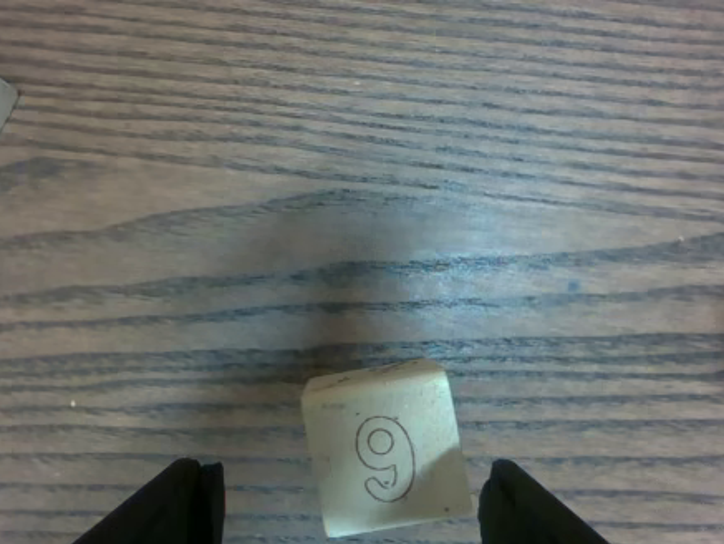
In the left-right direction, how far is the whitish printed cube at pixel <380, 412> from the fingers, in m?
Right 0.011m
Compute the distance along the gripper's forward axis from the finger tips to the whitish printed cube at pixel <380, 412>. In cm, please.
Around 1.9cm
